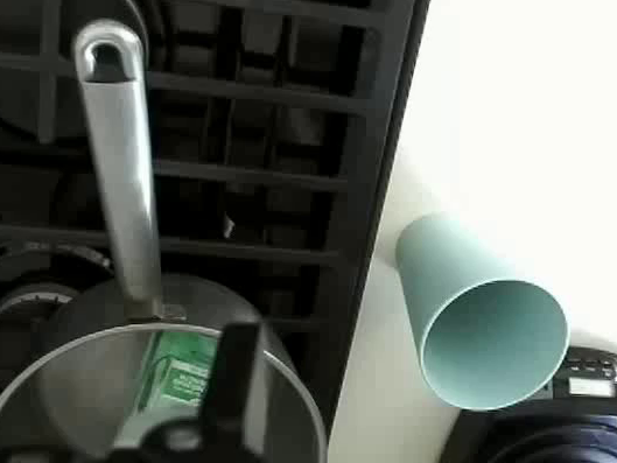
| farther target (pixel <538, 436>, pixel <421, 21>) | pixel <538, 436> |
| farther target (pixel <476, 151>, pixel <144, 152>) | pixel <476, 151> |
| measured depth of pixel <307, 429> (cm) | 48 |
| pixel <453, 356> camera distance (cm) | 51 |
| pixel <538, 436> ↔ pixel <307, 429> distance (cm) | 20 |
